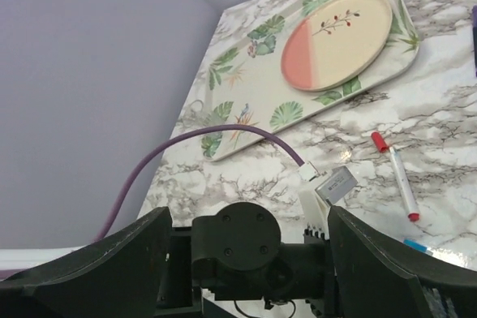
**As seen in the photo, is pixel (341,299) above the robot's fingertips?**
No.

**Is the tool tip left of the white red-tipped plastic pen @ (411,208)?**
yes

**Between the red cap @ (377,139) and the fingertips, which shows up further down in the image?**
In the image, the fingertips appear further down.

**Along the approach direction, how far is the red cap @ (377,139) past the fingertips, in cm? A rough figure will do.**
Roughly 24 cm ahead of the tips.

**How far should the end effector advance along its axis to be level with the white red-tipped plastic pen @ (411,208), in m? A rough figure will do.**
0.13 m in the pointing direction.

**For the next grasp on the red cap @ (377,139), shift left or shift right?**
Right, that's it.

